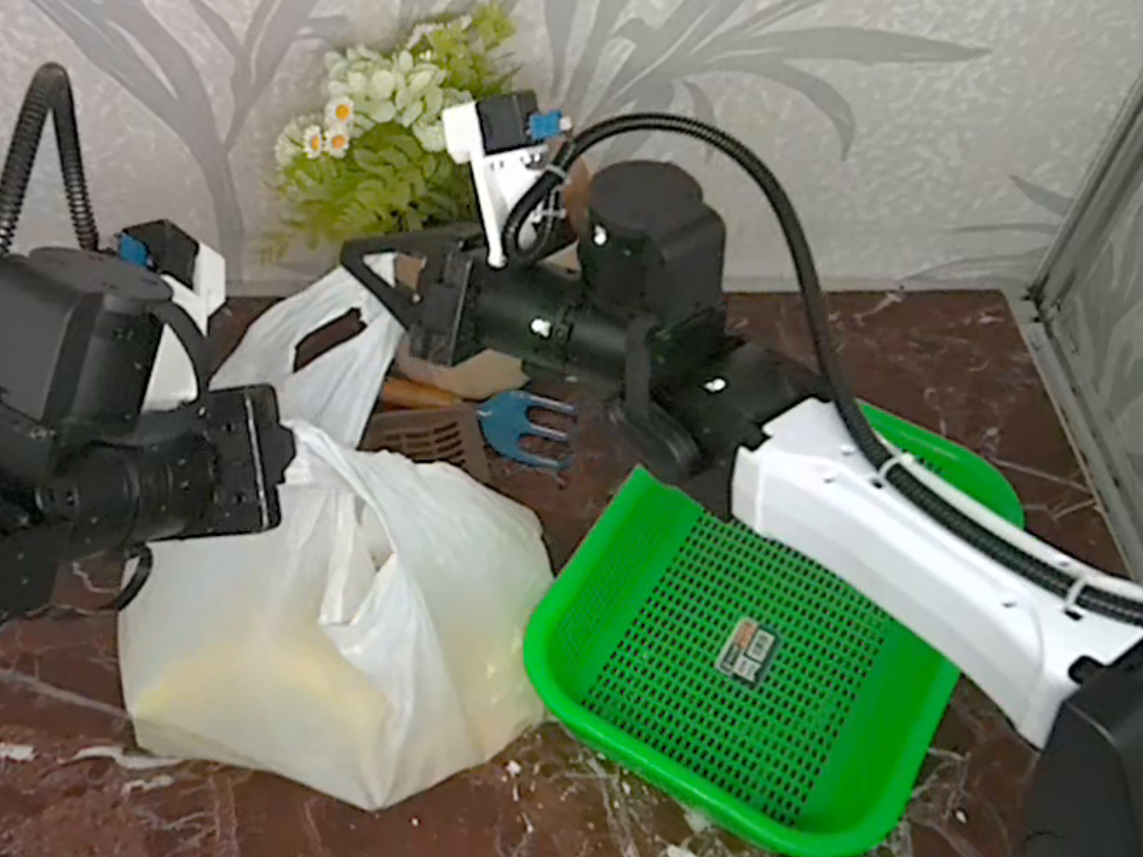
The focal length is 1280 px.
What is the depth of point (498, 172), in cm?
69.8
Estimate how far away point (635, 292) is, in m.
0.634
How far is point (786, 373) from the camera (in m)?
0.633
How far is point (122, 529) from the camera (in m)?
0.526
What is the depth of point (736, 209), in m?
1.216
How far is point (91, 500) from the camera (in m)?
0.503
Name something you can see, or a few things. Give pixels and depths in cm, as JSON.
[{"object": "small blue toy rake", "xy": [496, 420], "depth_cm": 111.3}]
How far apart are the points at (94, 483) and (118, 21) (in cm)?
64.7
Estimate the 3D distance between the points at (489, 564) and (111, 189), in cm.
56.6
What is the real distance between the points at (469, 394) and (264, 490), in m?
0.577
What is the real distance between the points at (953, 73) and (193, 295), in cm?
79.9
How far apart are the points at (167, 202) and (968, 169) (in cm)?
74.0
